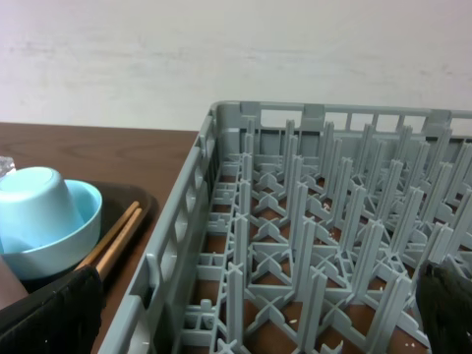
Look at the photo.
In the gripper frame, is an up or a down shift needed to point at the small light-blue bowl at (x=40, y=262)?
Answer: Down.
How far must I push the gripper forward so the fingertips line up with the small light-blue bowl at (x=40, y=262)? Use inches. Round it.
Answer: 6 in.
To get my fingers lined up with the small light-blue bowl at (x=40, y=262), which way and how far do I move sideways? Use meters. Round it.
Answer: 0.19 m to the left.
